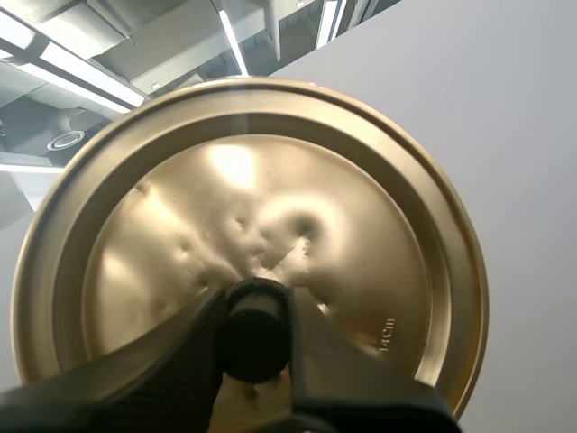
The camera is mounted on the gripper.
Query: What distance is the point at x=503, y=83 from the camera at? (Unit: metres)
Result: 0.312 m
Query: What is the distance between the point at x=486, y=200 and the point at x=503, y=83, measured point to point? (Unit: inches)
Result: 4.2 in
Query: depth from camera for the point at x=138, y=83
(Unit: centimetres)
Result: 228.2 cm
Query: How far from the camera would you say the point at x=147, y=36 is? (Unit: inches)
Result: 73.2 in
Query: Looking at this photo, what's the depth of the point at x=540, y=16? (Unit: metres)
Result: 0.306 m
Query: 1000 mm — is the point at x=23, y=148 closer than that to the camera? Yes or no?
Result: no
